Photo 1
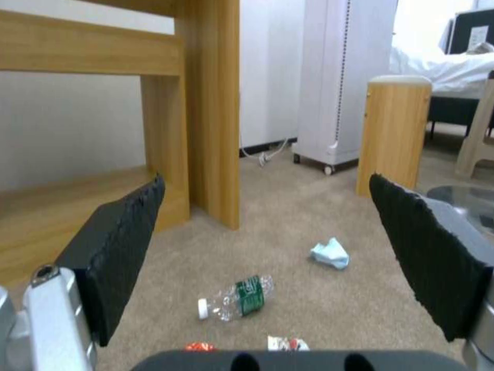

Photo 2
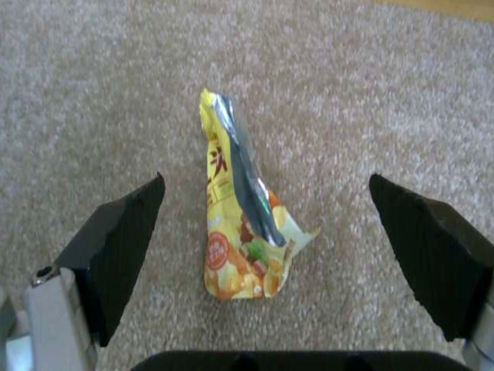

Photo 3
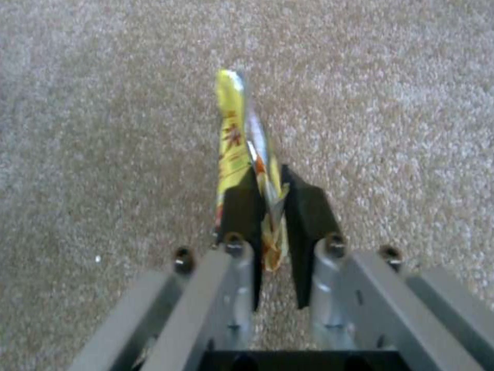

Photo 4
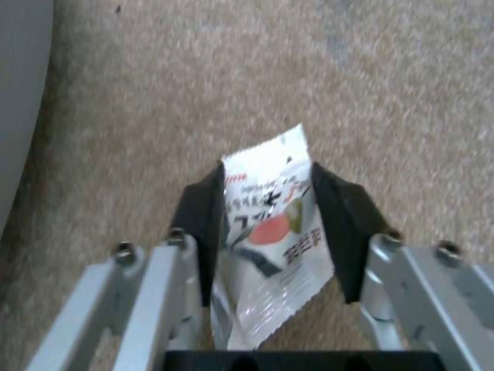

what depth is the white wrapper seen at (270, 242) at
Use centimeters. roughly 11.9 cm
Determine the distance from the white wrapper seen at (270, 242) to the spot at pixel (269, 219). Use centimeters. roughly 0.8 cm
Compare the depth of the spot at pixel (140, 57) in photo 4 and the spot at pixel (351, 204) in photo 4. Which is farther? the spot at pixel (140, 57) in photo 4
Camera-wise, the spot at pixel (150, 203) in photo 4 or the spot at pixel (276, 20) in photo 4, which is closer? the spot at pixel (150, 203) in photo 4
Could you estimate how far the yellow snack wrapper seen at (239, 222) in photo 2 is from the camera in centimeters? roughly 12.8 cm
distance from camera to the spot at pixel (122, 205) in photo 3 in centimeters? roughly 14.8 cm
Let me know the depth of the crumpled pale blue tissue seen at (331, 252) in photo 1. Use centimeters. roughly 59.8 cm
